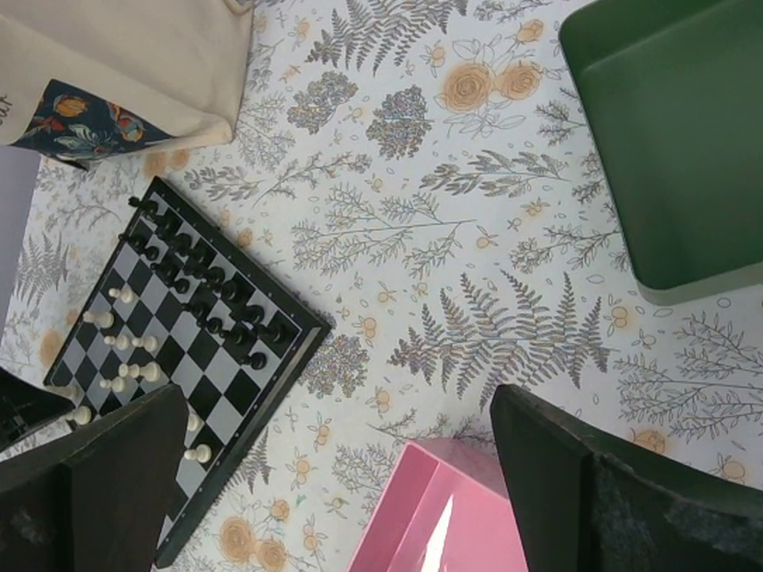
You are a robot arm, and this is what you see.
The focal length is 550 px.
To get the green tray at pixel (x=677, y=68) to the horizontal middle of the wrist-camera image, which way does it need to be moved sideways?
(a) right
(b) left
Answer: (b) left
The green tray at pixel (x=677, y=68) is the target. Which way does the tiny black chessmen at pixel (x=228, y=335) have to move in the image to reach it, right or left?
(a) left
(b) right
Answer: (b) right
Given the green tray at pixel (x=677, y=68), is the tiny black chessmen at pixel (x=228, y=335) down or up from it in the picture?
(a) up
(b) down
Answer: (b) down
